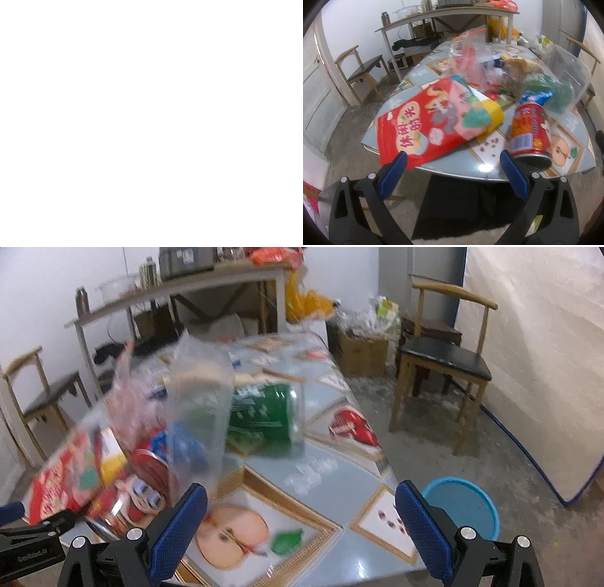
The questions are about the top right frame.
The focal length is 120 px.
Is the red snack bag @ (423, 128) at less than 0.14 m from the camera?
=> No
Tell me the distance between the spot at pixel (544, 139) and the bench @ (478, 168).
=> 0.103 m
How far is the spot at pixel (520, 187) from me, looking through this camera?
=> 0.062 m
